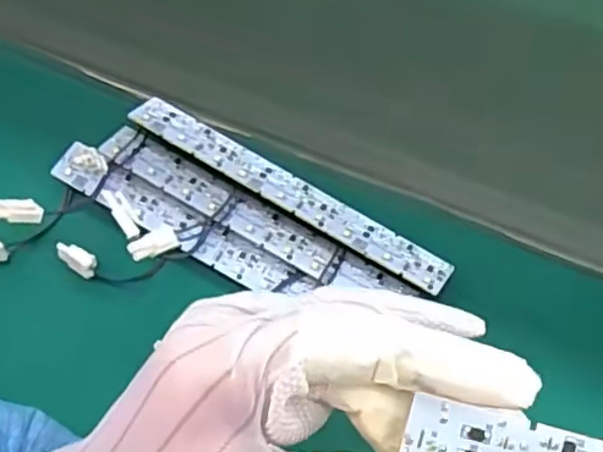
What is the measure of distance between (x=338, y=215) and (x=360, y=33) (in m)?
0.231

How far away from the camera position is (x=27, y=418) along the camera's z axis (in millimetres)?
262

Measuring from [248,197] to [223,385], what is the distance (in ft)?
0.720

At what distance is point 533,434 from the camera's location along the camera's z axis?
16.3 centimetres

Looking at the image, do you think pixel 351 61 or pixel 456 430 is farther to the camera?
pixel 351 61

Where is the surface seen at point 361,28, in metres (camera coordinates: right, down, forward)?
(0.046, -0.149, 0.543)

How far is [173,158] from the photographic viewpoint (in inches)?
15.25

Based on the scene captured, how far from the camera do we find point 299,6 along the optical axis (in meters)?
0.530

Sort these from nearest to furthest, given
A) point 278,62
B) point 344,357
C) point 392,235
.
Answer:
point 344,357, point 392,235, point 278,62

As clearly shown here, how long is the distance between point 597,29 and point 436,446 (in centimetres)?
45.1

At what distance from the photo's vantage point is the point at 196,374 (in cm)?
16.3

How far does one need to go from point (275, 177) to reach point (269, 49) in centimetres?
18.7

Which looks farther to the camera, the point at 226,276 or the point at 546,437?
the point at 226,276

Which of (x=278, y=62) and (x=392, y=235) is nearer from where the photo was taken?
(x=392, y=235)

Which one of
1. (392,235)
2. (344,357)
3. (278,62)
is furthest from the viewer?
(278,62)

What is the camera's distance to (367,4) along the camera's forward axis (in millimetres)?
543

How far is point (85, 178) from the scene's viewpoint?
0.388 m

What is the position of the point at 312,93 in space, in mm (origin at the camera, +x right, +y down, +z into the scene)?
(9, -100, 539)

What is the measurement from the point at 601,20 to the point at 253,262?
341mm

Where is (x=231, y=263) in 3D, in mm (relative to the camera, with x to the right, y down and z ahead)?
(-37, 20, 364)

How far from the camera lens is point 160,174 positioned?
0.378 metres

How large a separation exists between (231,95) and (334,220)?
200mm

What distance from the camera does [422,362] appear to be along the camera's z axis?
0.161 m
